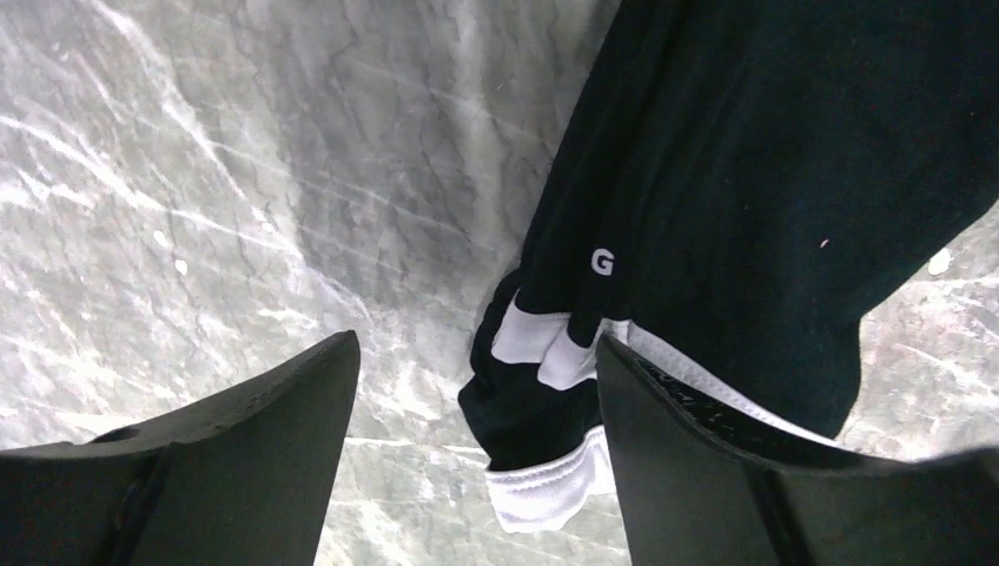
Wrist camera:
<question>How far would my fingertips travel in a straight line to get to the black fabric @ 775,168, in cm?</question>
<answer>About 9.1 cm</answer>
